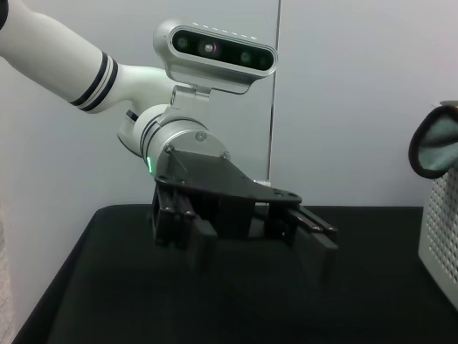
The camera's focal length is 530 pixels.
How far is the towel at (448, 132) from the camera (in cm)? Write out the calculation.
Real size ≈ 6.1 cm
Endpoints: (445, 104), (452, 165)
Size in pixels = √((452 - 445)² + (165 - 104)²) = 61 px
Distance from the camera = focal length × real size / size in pixels = 530 × 6.1 / 61 = 53.0 cm
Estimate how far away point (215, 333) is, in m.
0.480
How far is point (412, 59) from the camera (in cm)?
75.0
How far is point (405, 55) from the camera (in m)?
0.748
